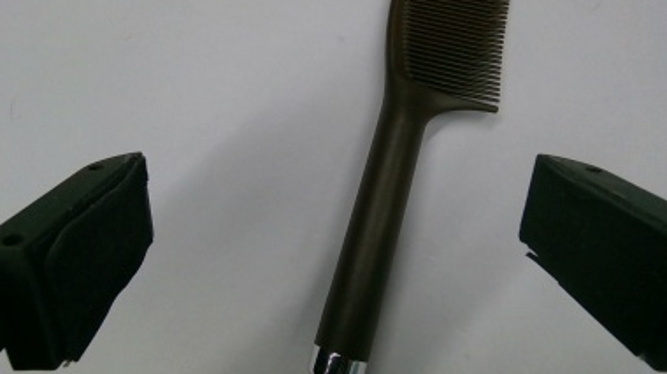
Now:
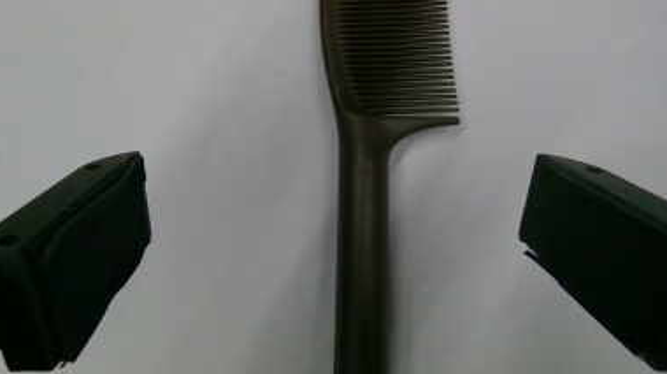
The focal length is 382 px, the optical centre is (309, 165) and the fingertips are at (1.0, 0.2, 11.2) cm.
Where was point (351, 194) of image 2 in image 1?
[386, 144]
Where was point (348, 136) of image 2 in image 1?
[393, 96]
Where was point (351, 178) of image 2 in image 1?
[388, 132]
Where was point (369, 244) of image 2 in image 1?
[389, 196]
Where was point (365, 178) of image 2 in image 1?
[403, 131]
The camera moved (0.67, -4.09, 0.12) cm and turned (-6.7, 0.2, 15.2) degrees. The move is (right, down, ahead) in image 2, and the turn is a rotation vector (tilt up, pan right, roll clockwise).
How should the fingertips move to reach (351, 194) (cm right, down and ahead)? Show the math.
Match in image 1: (386, 144)
Lens distortion: small
Without the rotation = (386, 144) rotated by (6.7, -0.2, -15.2) degrees = (372, 80)
Shift in y = 80 − 194 = -114 px
Pixels from centre = 80 − 165 = -85 px
Depth = (focal length × move down − pixels from centre × move ahead) / shift = (382 × (-4.09) − (-85) × 0.12) / (-114) = (-1562.38 − (-10.2)) / (-114) = -1552.18 / (-114) = 13.6 cm
Right of the camera = (x − centre x) × depth / focal length = (351 − 309) × 13.6 / 382 = 1.5 cm
Down from the camera = (y − centre y) × depth / focal length = (194 − 165) × 13.6 / 382 = 1.0 cm
From the fingertips = (right, down, depth) − fingertips = (1.5, 1.0, 13.6) − (1.0, 0.2, 11.2) = (0.5, 0.8, 2.4) cm
Between the fingers? no
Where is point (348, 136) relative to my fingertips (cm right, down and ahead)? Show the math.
Match in image 1: (393, 96)
Lens distortion: small
Without the rotation = (393, 96) rotated by (6.7, -0.2, -15.2) degrees = (367, 29)
Shift in y = 29 − 136 = -107 px
Pixels from centre = 29 − 165 = -136 px
Depth = (focal length × move down − pixels from centre × move ahead) / shift = (382 × (-4.09) − (-136) × 0.12) / (-107) = (-1562.38 − (-16.32)) / (-107) = -1546.06 / (-107) = 14.4 cm
Right of the camera = (x − centre x) × depth / focal length = (348 − 309) × 14.4 / 382 = 1.5 cm
Down from the camera = (y − centre y) × depth / focal length = (136 − 165) × 14.4 / 382 = -1.1 cm
From the fingertips = (right, down, depth) − fingertips = (1.5, -1.1, 14.4) − (1.0, 0.2, 11.2) = (0.5, -1.3, 3.2) cm
Between the fingers? no
